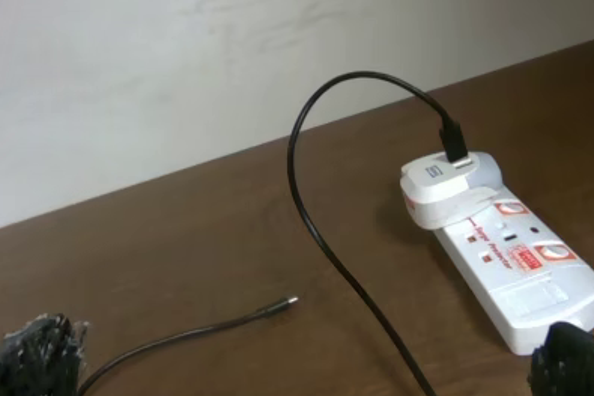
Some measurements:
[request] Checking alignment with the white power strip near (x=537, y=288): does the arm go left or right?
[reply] right
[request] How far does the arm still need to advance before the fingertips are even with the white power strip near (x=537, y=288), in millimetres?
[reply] about 158 mm
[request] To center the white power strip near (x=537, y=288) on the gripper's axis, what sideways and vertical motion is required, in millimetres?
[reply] right by 131 mm, then down by 113 mm
